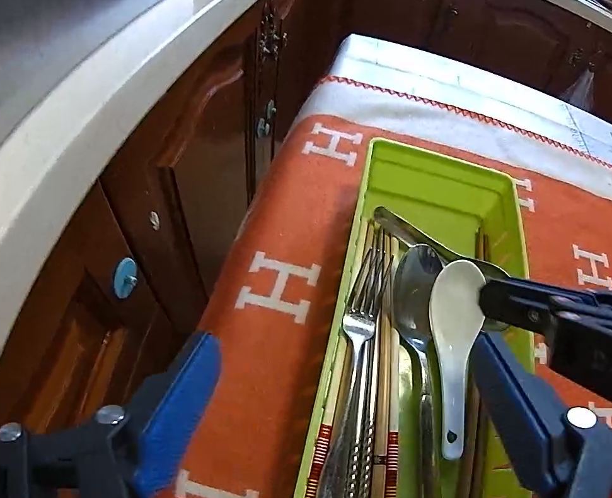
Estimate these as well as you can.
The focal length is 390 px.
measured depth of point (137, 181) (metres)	0.305
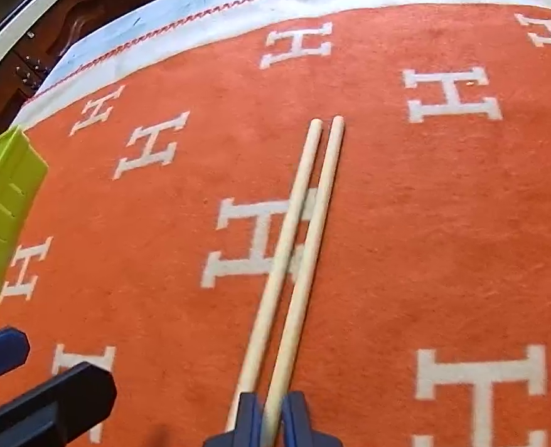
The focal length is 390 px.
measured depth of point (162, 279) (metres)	0.169
